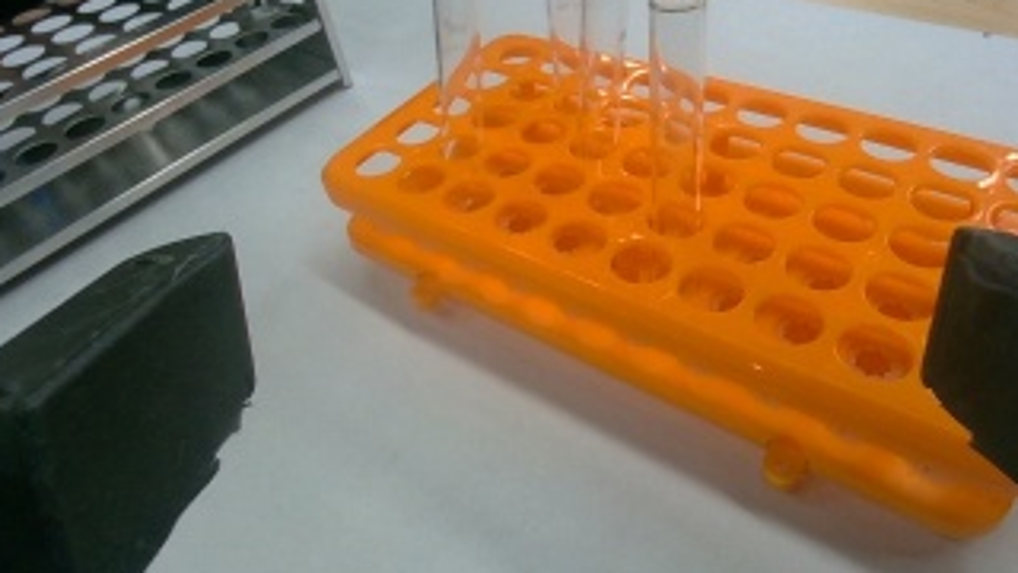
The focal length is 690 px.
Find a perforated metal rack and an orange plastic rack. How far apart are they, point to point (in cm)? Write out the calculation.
Perforated metal rack: at (30, 157), depth ≈ 30.6 cm
Orange plastic rack: at (755, 310), depth ≈ 18.7 cm
Gap in the image plane ≈ 29.2 cm
Depth gap = 30.6 − 18.7 = 11.9 cm
Distance = √(gap in the image plane² + depth gap²) = √(29.2² + 11.9²) = 31.5 cm
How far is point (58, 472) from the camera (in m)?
0.057
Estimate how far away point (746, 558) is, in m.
0.188
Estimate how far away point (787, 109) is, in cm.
25.3
